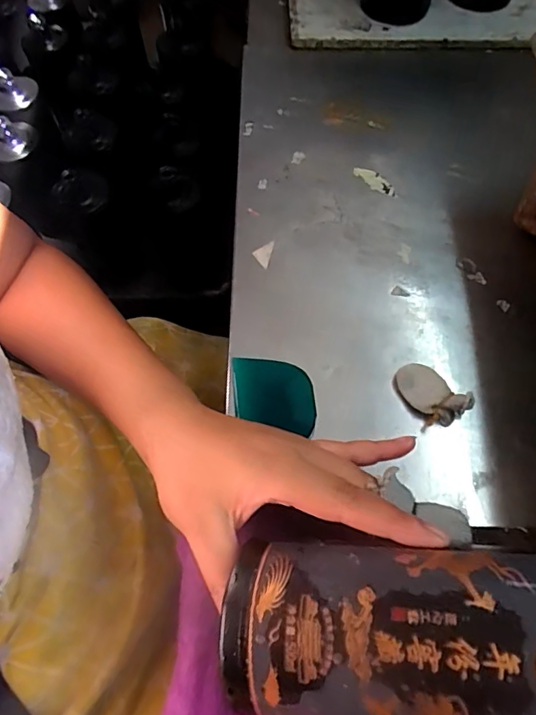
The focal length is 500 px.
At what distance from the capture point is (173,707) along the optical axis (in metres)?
0.26

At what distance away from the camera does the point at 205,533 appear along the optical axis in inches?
10.26

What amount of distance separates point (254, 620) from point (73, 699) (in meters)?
0.21

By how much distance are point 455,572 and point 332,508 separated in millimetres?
59

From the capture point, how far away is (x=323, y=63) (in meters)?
0.54

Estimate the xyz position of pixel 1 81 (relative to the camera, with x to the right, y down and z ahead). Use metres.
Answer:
(-0.392, -0.406, 0.733)

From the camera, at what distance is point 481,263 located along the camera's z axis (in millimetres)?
428

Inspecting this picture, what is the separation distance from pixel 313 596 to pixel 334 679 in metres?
0.03

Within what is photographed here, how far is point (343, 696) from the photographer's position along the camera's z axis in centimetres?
20.3

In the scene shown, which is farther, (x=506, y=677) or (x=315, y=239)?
(x=315, y=239)

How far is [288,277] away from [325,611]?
0.28 meters

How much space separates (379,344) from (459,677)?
24.7 centimetres

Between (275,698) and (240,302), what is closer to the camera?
(275,698)

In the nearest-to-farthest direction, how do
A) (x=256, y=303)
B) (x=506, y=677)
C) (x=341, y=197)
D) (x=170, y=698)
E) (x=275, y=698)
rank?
1. (x=506, y=677)
2. (x=275, y=698)
3. (x=170, y=698)
4. (x=256, y=303)
5. (x=341, y=197)

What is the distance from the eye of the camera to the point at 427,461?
1.190 feet

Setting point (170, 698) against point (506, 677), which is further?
point (170, 698)

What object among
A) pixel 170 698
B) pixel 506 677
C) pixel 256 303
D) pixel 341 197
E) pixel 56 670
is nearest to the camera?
pixel 506 677

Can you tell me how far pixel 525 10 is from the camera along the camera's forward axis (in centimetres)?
55.5

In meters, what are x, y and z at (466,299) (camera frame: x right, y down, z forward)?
(0.167, -0.049, 0.419)

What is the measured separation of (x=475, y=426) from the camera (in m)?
0.37

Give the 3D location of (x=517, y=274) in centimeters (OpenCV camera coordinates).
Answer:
(21.2, -7.1, 42.5)

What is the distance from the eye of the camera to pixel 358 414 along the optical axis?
37.5 cm

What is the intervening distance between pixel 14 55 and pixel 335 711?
100.8cm
